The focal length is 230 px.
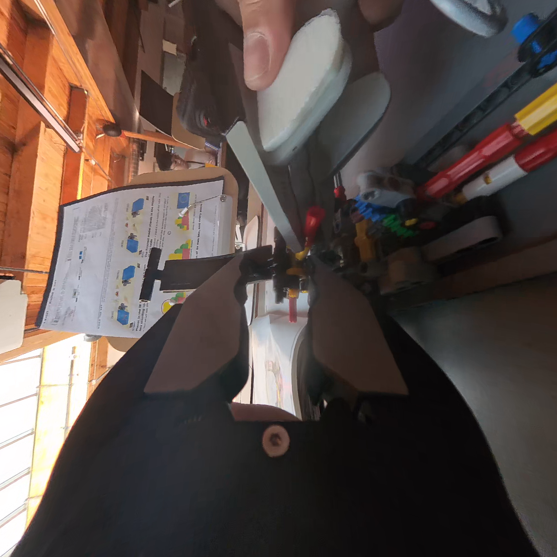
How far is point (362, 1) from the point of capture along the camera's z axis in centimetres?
10.1

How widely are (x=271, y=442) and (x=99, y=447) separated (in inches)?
1.51

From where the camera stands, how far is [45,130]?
3.851 m

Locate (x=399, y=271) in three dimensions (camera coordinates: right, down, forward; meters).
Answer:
(0.048, -0.003, 0.094)

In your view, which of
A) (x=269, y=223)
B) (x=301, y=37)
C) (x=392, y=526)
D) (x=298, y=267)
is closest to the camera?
(x=392, y=526)

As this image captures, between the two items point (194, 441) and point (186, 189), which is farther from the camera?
point (186, 189)

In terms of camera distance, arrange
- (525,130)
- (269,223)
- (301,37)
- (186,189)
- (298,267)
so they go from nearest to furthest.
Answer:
(525,130)
(301,37)
(298,267)
(269,223)
(186,189)

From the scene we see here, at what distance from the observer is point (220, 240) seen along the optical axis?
38.6cm

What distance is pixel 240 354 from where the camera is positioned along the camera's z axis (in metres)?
0.073

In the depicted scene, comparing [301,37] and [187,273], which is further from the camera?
[187,273]

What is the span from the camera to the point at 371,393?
0.063 metres

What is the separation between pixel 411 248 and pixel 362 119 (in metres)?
0.064

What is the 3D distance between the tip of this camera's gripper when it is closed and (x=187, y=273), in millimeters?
72

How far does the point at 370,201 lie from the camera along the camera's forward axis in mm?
88

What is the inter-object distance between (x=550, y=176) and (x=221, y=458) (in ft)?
0.389

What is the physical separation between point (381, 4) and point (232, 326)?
0.490 ft

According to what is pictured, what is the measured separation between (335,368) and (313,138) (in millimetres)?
117

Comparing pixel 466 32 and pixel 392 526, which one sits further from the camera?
pixel 466 32

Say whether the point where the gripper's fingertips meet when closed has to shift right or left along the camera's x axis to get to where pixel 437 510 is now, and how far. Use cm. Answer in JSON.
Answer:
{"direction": "right", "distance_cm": 2.8}

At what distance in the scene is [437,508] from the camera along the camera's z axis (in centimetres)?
4.1

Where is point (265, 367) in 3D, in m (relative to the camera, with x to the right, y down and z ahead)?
(-0.017, 0.112, 0.293)

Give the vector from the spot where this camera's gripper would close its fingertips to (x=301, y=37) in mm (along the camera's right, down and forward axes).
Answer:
(9, -76, -64)

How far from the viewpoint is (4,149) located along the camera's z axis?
10.571 feet

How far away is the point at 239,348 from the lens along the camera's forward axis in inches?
2.94

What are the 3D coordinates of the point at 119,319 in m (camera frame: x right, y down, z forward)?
(-0.285, 0.074, 0.419)

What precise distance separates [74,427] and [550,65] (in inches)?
6.22

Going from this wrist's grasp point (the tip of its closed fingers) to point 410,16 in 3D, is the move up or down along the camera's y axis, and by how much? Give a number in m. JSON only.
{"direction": "up", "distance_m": 0.129}
